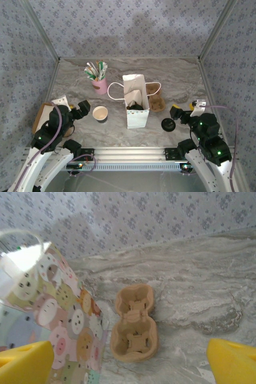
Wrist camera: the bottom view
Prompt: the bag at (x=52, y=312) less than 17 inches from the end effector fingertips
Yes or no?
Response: yes

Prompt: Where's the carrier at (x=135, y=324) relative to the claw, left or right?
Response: Compared with the jaws, the carrier at (x=135, y=324) is off to the right.

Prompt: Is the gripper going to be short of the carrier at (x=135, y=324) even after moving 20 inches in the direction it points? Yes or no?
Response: no

